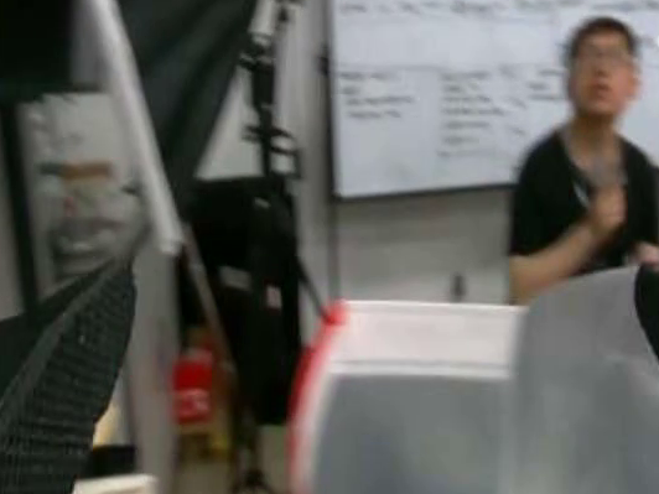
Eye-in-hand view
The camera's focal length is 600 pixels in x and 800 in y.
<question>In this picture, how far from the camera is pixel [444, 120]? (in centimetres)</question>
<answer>248.2 cm</answer>
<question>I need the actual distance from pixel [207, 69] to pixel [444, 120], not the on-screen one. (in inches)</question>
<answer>58.9 in</answer>
